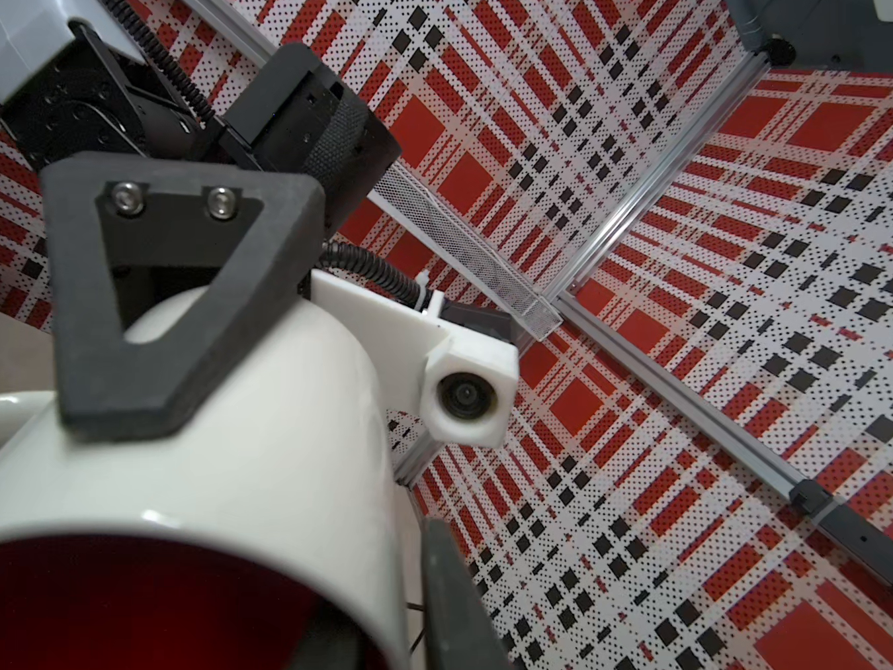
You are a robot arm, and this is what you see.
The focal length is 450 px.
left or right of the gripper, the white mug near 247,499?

Left.

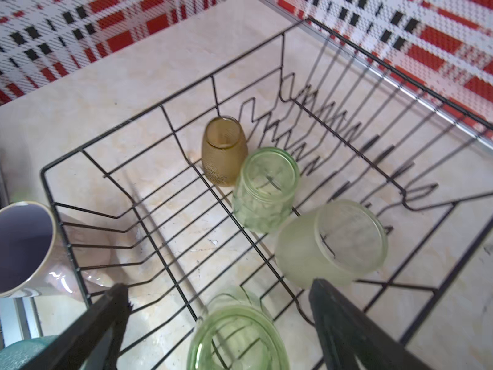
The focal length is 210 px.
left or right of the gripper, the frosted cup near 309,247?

Right.

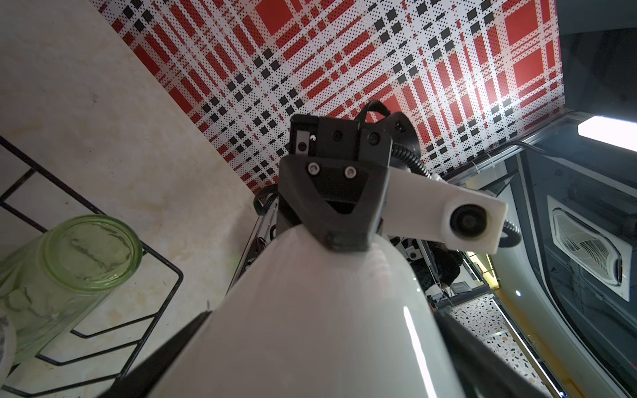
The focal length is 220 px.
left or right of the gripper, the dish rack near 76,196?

Left.

